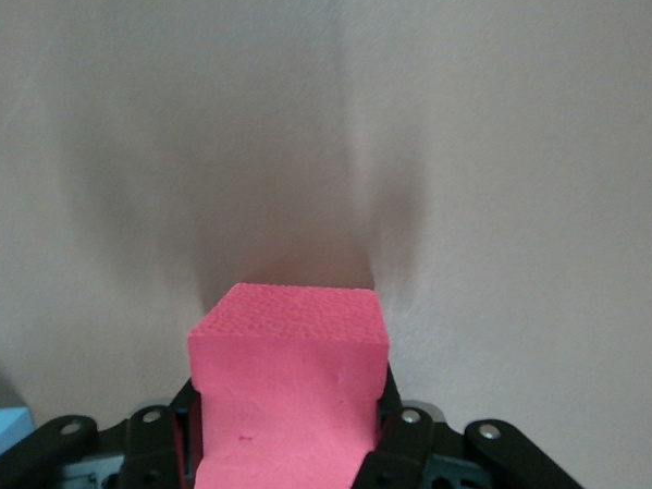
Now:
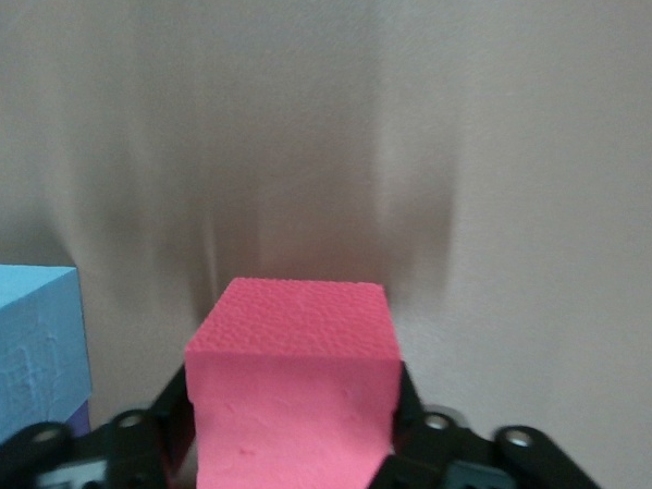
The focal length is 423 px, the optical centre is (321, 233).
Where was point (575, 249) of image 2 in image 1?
[460, 354]
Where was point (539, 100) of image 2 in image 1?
[409, 238]
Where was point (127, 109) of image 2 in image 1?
[56, 276]
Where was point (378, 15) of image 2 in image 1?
[260, 183]
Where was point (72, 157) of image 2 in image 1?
[13, 318]
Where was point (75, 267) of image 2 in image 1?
[27, 408]
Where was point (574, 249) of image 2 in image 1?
[459, 355]
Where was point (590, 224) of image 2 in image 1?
[470, 333]
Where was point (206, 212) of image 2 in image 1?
[136, 353]
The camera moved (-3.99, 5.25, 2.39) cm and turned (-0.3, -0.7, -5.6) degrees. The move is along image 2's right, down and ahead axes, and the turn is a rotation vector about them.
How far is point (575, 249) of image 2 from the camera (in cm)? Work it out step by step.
Same point in image 1: (460, 354)
Lens distortion: small
Without the rotation = (460, 354) rotated by (0.3, 0.7, 5.6) degrees = (453, 365)
Parallax in x = 453 - 575 = -122 px
Pixels from centre = 453 - 321 = 132 px
Depth = (focal length · move right - pixels from centre · move ahead) / parallax = (423 · (-3.99) - 132 · 2.39) / (-122) = (-1687.77 - 315.48) / (-122) = -2003.25 / (-122) = 16.4 cm
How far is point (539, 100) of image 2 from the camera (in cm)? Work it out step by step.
Same point in image 1: (409, 238)
Lens distortion: small
Without the rotation = (409, 238) rotated by (0.3, 0.7, 5.6) degrees = (414, 245)
Parallax in y = 245 - 100 = 145 px
Pixels from centre = 245 - 233 = 12 px
Depth = (focal length · move down - pixels from centre · move ahead) / parallax = (423 · 5.25 - 12 · 2.39) / 145 = (2220.75 - 28.68) / 145 = 2192.07 / 145 = 15.1 cm
